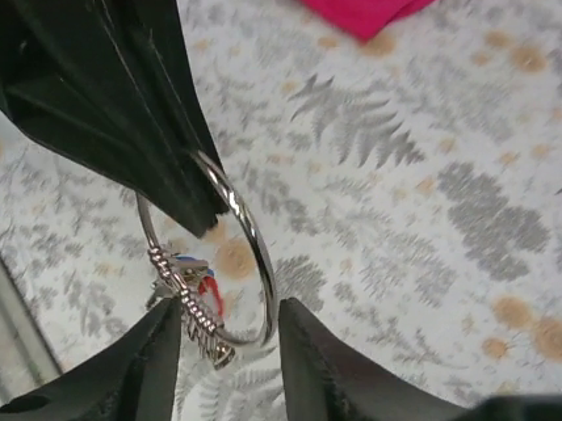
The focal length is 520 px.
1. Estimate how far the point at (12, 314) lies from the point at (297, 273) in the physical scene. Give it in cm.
26.0
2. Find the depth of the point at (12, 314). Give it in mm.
435
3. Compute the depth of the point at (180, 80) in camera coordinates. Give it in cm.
15.6
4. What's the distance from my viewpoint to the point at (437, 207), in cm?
51.7
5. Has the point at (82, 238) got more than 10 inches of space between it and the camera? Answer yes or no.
Yes.
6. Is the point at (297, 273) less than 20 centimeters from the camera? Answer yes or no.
No.
